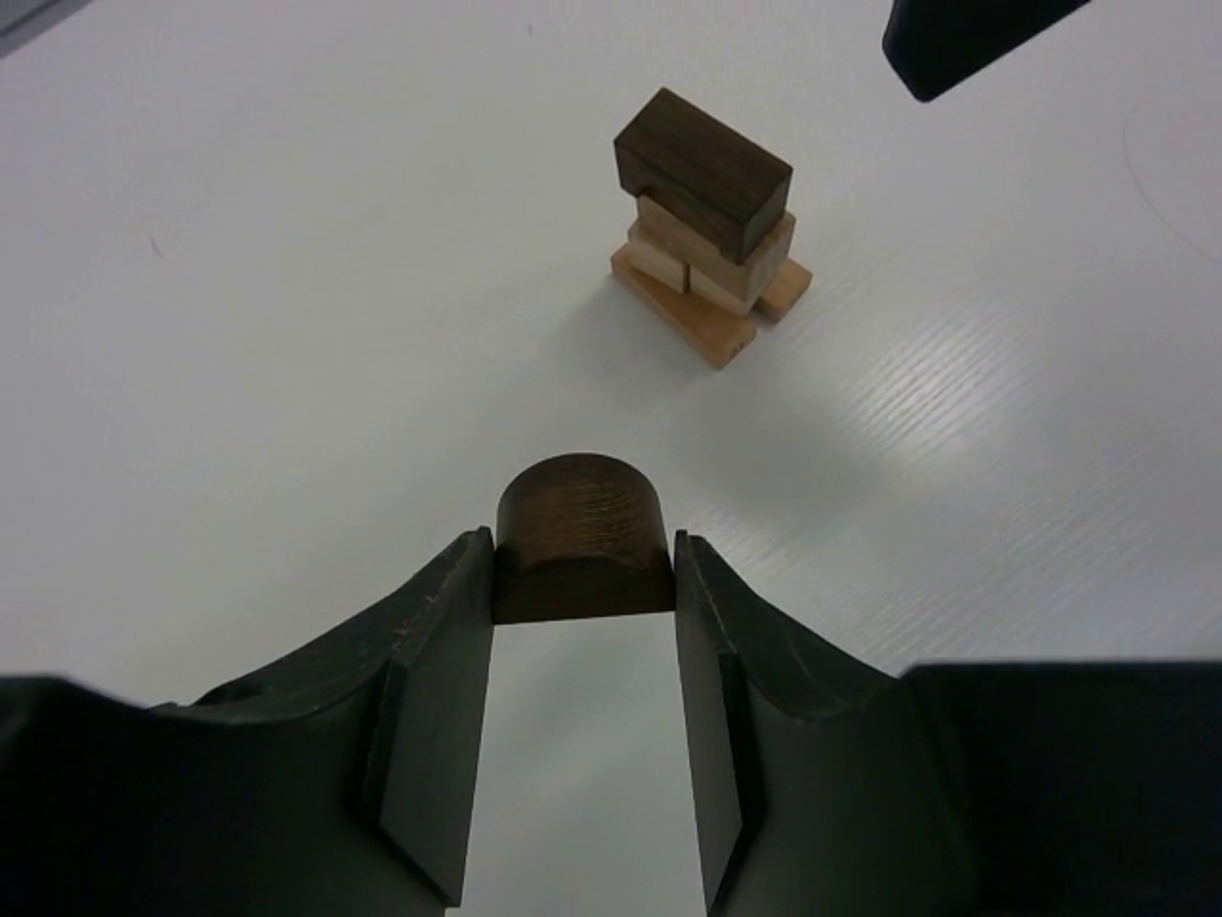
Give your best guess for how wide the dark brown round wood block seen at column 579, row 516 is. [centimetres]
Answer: ~3.1 centimetres
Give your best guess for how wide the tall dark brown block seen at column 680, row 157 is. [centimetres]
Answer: ~3.5 centimetres
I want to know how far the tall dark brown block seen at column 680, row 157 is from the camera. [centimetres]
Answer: ~26.5 centimetres
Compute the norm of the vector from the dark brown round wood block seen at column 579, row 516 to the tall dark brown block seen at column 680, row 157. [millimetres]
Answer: ~177 millimetres
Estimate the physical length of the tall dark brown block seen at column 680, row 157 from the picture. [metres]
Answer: ~0.064 metres
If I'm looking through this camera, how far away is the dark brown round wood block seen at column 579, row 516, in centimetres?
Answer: ~13.6 centimetres
